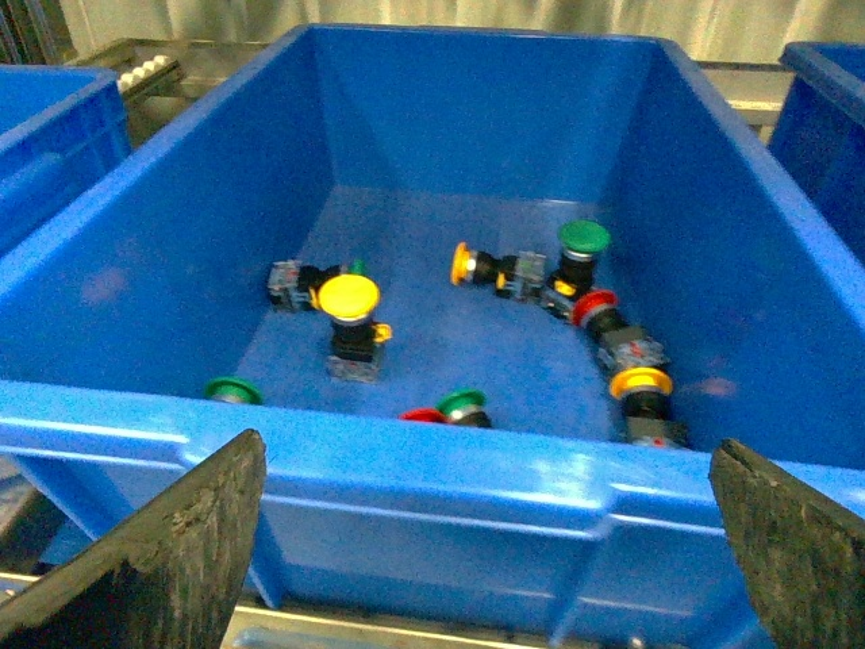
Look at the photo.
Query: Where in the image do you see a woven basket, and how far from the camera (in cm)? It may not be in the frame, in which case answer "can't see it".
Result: can't see it
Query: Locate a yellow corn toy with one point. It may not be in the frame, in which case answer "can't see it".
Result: can't see it
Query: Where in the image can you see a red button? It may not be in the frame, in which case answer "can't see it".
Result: 589,304
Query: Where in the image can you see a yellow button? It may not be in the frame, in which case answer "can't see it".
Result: 348,294
